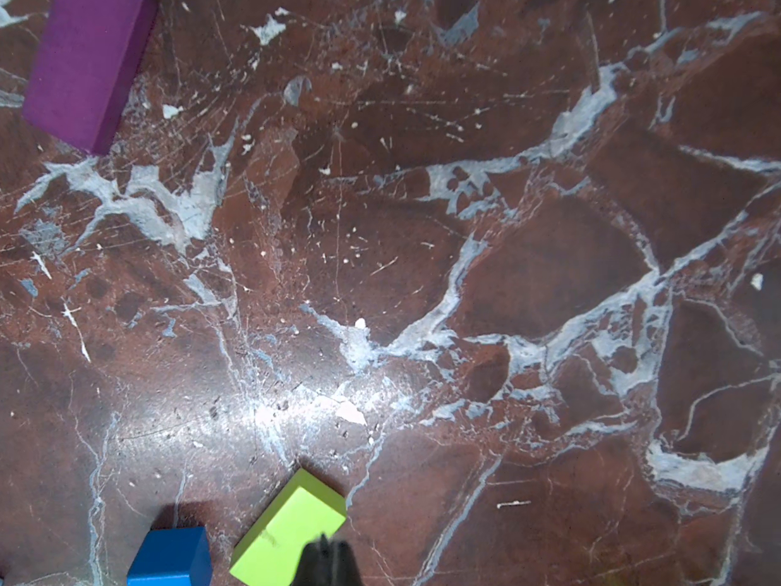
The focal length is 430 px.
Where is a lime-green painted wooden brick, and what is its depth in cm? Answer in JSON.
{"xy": [306, 512], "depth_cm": 21.0}
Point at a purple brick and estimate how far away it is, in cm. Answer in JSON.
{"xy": [103, 12], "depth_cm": 15.9}
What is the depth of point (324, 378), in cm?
20.9
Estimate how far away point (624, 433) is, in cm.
21.8
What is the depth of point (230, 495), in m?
0.224
